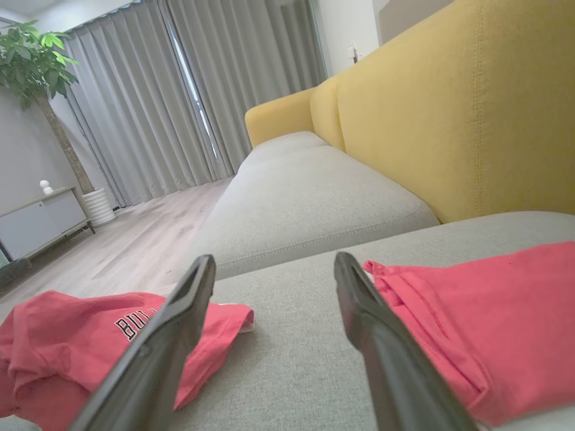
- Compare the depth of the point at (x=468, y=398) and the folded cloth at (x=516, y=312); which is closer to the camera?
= point at (x=468, y=398)
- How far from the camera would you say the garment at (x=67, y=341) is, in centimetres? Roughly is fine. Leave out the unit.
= 22
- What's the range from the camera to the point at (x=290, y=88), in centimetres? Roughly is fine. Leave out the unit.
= 340
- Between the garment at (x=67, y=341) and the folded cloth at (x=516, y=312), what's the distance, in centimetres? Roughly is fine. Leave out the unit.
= 33
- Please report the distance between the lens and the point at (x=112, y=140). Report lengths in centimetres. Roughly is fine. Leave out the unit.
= 351
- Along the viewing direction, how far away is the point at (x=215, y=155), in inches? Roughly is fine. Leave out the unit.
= 142
